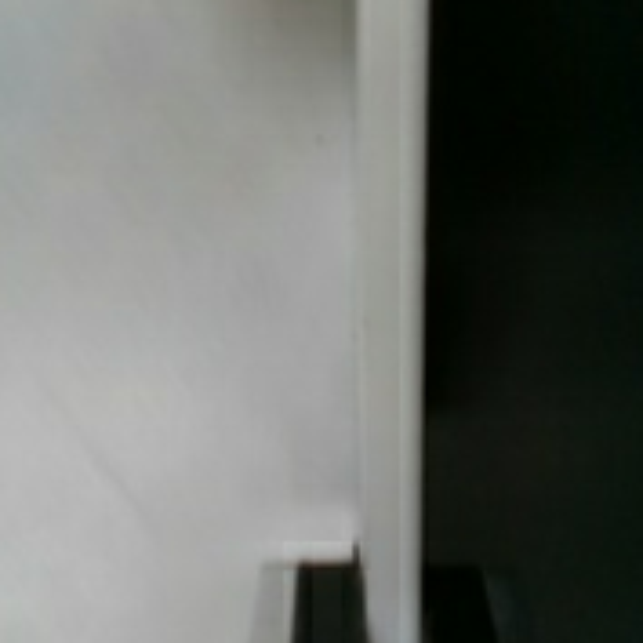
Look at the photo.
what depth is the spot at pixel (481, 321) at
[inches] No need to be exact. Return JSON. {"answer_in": 4}
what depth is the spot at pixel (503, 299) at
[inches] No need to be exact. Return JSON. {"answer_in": 4}
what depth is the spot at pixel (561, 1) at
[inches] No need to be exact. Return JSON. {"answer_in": 4}
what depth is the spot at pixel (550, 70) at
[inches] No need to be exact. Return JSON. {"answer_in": 4}
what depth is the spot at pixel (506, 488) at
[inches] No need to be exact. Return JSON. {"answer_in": 4}
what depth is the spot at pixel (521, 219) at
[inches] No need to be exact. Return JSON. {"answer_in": 4}
